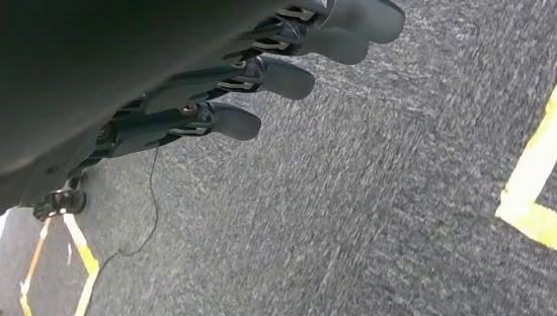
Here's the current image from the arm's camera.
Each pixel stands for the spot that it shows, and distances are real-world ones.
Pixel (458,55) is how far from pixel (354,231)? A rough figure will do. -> 0.25 metres
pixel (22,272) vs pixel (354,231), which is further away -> pixel (22,272)
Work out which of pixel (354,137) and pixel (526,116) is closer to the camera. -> pixel (526,116)
